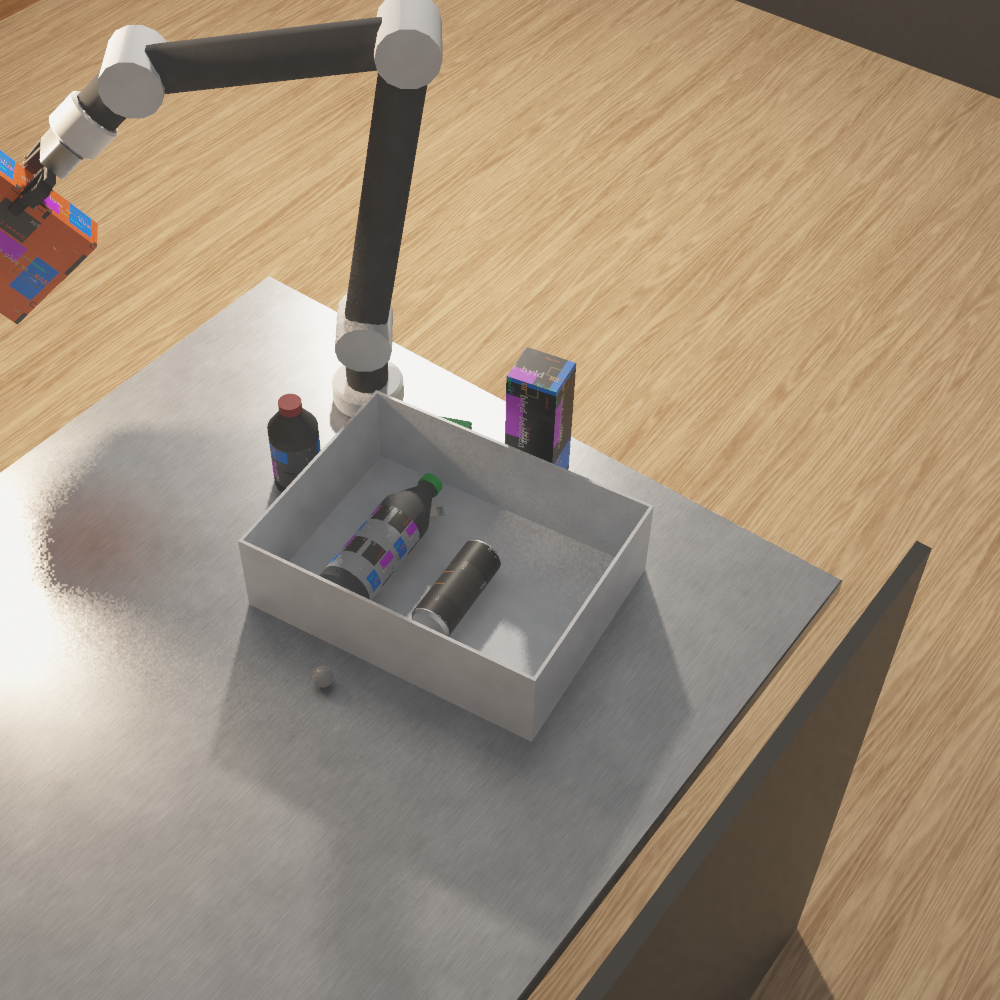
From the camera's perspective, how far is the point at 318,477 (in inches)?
73.35

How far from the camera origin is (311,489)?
1.859m

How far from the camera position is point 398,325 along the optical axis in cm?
350.3

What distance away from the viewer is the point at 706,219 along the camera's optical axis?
3800 mm

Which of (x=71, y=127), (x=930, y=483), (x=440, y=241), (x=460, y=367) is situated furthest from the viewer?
(x=440, y=241)

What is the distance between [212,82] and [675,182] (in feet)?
7.717

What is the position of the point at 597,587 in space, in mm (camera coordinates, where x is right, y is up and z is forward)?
(112, -101, 1708)

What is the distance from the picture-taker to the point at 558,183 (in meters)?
3.894

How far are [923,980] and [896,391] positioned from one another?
1420mm

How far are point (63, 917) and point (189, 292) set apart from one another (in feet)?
7.372

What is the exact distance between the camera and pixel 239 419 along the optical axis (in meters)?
2.055

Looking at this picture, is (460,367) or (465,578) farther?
(460,367)

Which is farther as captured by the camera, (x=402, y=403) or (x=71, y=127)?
(x=402, y=403)

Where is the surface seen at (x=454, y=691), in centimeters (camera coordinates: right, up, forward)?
(-5.3, -22.3, 172.1)

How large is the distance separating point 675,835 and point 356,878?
112.9 cm

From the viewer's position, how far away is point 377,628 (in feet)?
5.629

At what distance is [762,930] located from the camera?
6.971 ft
